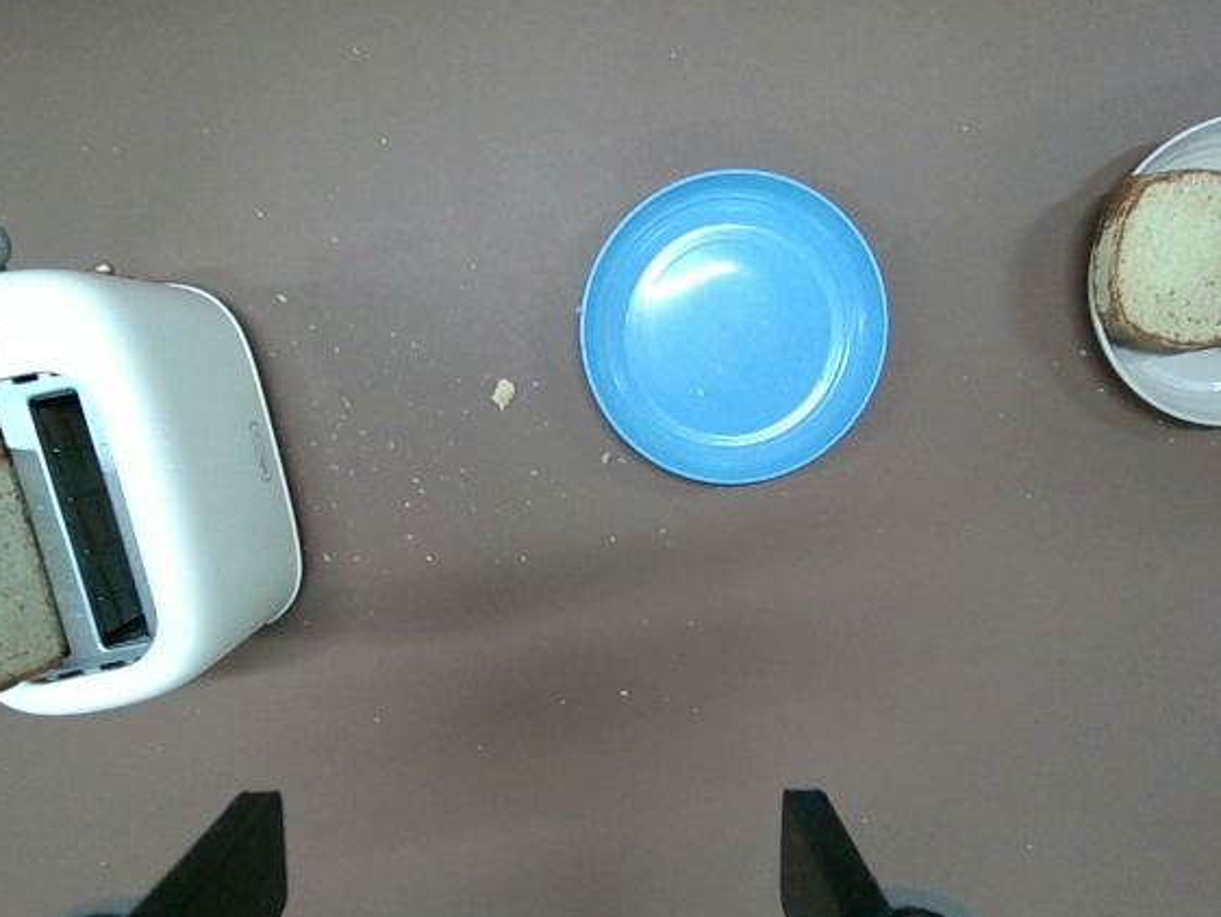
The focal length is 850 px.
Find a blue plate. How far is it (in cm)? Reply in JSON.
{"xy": [737, 324], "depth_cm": 55.4}
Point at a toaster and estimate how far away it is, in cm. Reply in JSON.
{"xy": [168, 470], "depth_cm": 41.6}
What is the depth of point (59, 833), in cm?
60.5
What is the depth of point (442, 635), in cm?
58.9
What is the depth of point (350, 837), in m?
0.610
